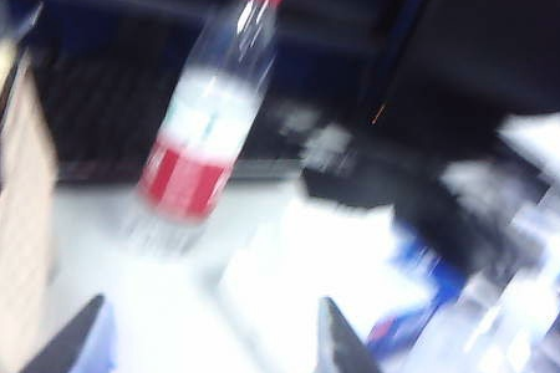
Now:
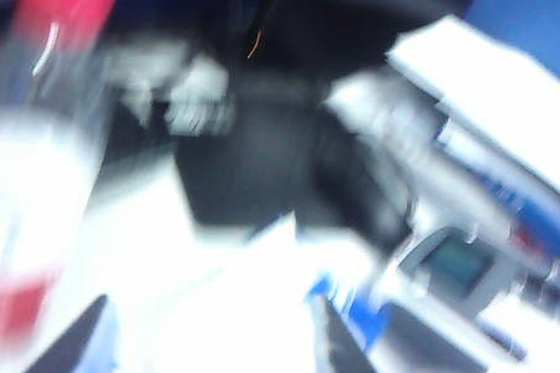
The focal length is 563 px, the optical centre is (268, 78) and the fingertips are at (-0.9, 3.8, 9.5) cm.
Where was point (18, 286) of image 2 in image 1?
[207, 161]
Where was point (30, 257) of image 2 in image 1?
[215, 148]
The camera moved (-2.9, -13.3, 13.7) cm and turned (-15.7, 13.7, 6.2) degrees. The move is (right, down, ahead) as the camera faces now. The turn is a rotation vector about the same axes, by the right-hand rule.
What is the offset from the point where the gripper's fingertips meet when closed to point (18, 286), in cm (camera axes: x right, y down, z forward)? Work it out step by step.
In image 1: (207, 161)
Lens distortion: small
Corrected for the turn = (207, 161) rotated by (15.7, -13.7, -6.2) degrees = (66, 20)
Disparity in y = 20 - 286 = -266 px
Pixels from centre = 20 - 78 = -58 px
Depth = (focal length × move down - pixels from centre × move ahead) / disparity = (563 × (-13.3) - (-58) × 13.7) / (-266) = (-7487.9 - (-794.6)) / (-266) = -6693.3 / (-266) = 25.2 cm
Right of the camera = (x - centre x) × depth / focal length = (18 - 268) × 25.2 / 563 = -11.2 cm
Down from the camera = (y - centre y) × depth / focal length = (286 - 78) × 25.2 / 563 = 9.3 cm
Offset = (right, down, depth) - fingertips = (-11.2, 9.3, 25.2) - (-0.9, 3.8, 9.5) = (-10.3, 5.5, 15.7) cm
Between the fingers? no
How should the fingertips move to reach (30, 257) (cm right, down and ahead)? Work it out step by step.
In image 1: (215, 148)
Lens distortion: small
Corrected for the turn = (215, 148) rotated by (15.7, -13.7, -6.2) degrees = (72, 5)
Disparity in y = 5 - 257 = -252 px
Pixels from centre = 5 - 78 = -73 px
Depth = (focal length × move down - pixels from centre × move ahead) / disparity = (563 × (-13.3) - (-73) × 13.7) / (-252) = (-7487.9 - (-1000.1)) / (-252) = -6487.8 / (-252) = 25.7 cm
Right of the camera = (x - centre x) × depth / focal length = (30 - 268) × 25.7 / 563 = -10.9 cm
Down from the camera = (y - centre y) × depth / focal length = (257 - 78) × 25.7 / 563 = 8.2 cm
Offset = (right, down, depth) - fingertips = (-10.9, 8.2, 25.7) - (-0.9, 3.8, 9.5) = (-10.0, 4.4, 16.2) cm
Between the fingers? no
